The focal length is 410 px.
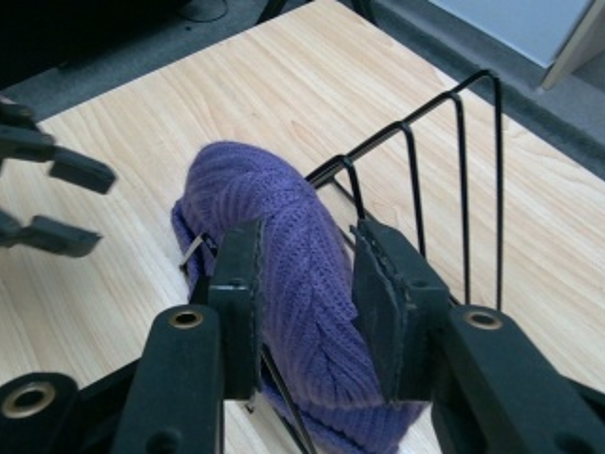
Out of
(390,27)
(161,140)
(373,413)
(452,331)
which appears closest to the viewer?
(452,331)

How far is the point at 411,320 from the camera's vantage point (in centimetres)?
7.3

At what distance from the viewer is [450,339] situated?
0.068 m

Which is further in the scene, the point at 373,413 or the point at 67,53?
the point at 67,53

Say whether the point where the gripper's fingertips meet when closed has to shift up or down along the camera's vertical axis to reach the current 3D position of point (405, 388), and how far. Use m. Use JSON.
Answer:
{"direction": "down", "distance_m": 0.024}

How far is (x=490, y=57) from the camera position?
54.58 inches

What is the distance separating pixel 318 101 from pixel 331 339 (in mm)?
342

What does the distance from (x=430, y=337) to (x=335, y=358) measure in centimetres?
8.1

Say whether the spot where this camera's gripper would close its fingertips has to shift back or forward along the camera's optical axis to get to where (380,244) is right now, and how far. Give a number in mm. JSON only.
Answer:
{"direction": "back", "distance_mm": 23}

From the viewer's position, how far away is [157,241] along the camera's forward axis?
34.4cm

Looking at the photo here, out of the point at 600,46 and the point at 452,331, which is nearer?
the point at 452,331

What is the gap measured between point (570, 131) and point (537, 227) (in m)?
1.072

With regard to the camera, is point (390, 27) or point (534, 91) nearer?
point (534, 91)

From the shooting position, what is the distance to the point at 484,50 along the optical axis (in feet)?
4.557

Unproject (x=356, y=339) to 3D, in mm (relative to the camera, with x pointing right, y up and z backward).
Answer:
(19, -40, -146)

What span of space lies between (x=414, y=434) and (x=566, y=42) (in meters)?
1.320

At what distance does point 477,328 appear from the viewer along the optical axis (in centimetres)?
6.6

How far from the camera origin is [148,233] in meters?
0.348

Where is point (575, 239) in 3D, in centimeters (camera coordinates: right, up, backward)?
(22.8, -1.0, -36.0)

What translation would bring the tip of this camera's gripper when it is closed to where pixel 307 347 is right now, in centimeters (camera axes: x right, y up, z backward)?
(0.1, -3.6, -3.5)

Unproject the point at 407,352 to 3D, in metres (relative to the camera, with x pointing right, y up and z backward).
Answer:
(0.019, -0.023, -0.075)

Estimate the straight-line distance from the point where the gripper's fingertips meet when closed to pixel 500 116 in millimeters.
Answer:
146

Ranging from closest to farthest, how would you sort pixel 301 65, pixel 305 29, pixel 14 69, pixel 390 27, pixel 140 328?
pixel 140 328
pixel 301 65
pixel 305 29
pixel 14 69
pixel 390 27

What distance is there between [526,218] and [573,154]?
1.010 m

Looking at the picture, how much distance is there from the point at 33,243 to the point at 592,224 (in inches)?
16.82

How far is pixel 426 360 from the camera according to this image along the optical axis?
76 mm

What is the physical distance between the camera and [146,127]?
412 mm
